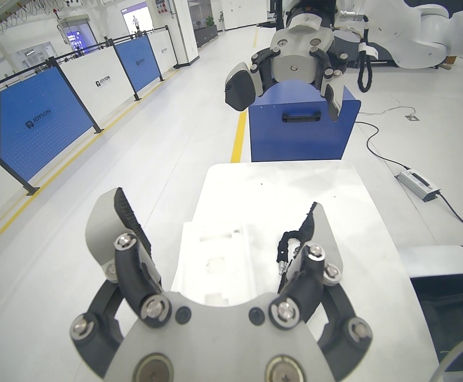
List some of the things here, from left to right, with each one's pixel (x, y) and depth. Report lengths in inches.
1. wall display screen: [77, 42], 172.8 in
2. white partition panel: [99, 78], 116.8 in
3. blue partition panel: [136, 55], 150.1 in
4. wall display screen: [139, 14], 182.3 in
5. white partition panel: [160, 42], 179.0 in
6. green potted plant: [209, 21], 220.7 in
7. white foam tray: [215, 268], 17.9 in
8. blue metal box: [291, 121], 26.4 in

